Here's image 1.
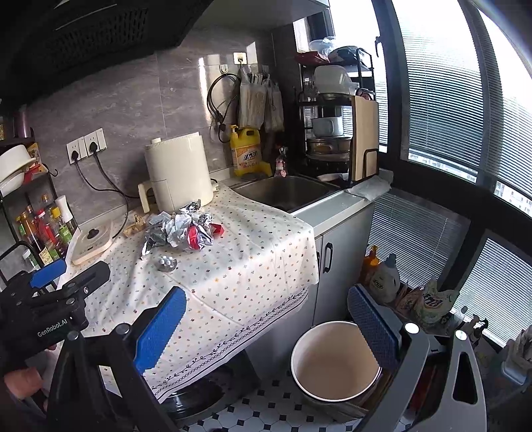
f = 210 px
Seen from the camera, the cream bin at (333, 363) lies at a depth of 551 millimetres.
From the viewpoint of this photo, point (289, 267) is 496 millimetres away.
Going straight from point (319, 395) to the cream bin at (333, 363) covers 124 millimetres.
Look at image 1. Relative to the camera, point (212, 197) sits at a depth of 711 millimetres.
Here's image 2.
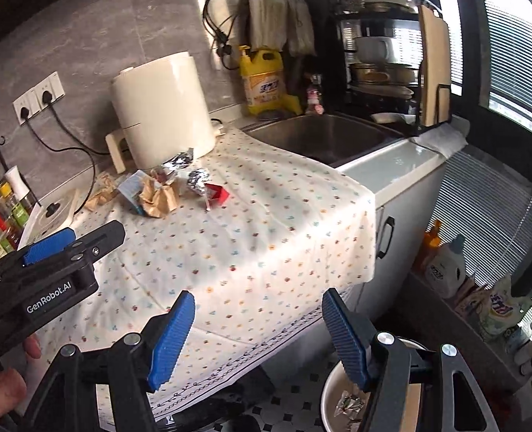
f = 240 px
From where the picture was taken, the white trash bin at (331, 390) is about 348 millimetres away.
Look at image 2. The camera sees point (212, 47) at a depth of 600 millimetres.
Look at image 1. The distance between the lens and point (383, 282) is 848 millimetres.
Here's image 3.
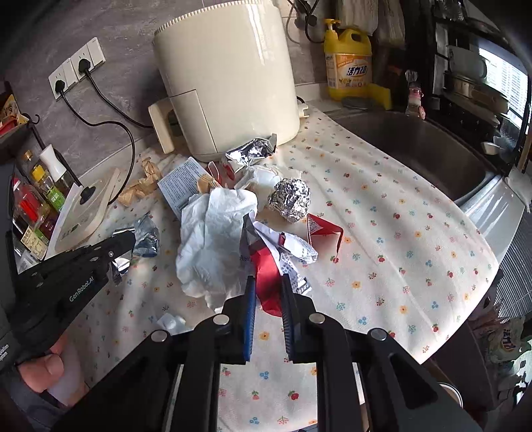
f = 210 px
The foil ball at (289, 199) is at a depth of 192 millimetres.
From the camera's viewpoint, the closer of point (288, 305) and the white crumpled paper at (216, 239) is point (288, 305).
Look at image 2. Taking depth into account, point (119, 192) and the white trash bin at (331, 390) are 619 millimetres apart.
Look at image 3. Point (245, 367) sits 134 millimetres from the camera.
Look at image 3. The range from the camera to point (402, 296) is 143 millimetres.
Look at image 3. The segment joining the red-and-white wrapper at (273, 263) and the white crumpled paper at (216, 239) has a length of 66 millimetres.
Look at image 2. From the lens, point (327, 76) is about 661 millimetres away.
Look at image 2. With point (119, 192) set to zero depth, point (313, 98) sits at 95 millimetres.
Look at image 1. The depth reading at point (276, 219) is 546 millimetres.
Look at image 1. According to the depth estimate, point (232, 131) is 824 millimetres from the camera.
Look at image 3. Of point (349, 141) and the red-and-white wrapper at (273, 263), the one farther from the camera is point (349, 141).
